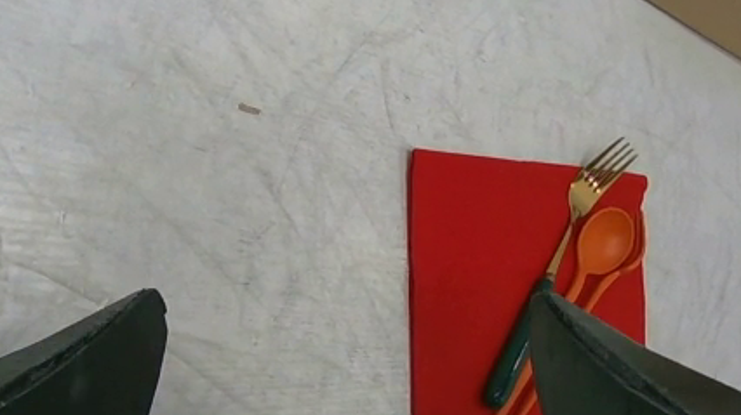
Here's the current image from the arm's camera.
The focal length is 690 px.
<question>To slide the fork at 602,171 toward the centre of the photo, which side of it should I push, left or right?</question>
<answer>Right.</answer>
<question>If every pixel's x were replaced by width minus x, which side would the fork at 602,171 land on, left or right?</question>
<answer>Left.</answer>
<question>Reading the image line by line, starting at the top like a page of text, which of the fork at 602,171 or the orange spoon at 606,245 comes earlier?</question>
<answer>The fork.</answer>
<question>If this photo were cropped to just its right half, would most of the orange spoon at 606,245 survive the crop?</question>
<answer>Yes.</answer>
